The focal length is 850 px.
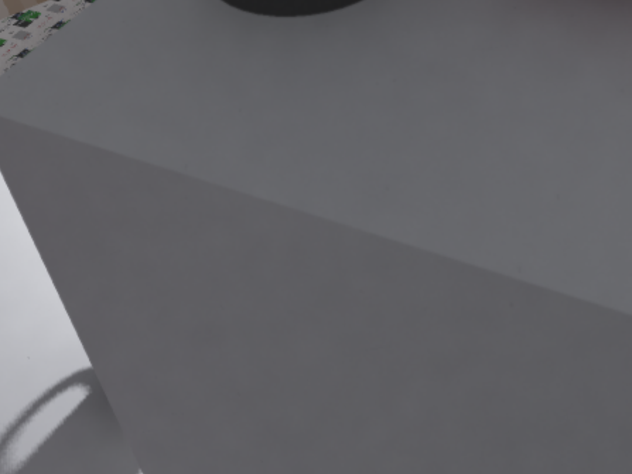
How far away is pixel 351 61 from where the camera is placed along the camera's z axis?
30.1 cm

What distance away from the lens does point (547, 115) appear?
10.66 inches

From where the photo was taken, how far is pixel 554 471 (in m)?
0.273

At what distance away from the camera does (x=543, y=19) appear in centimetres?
31.0

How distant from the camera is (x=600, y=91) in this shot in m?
0.277

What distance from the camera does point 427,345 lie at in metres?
0.261
